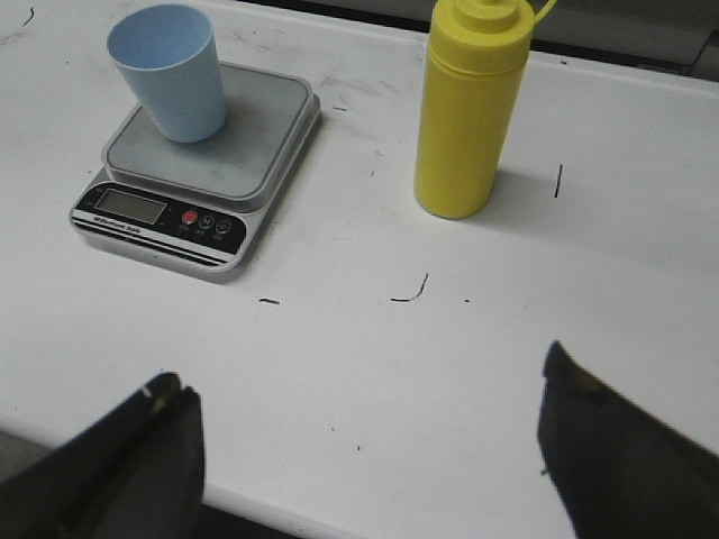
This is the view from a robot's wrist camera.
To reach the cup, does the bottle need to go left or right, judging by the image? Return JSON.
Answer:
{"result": "left"}
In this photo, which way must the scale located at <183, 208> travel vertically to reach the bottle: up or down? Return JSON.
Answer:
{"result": "up"}
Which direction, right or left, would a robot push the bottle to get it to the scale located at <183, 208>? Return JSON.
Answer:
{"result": "left"}
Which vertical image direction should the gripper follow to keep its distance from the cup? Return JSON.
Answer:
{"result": "down"}
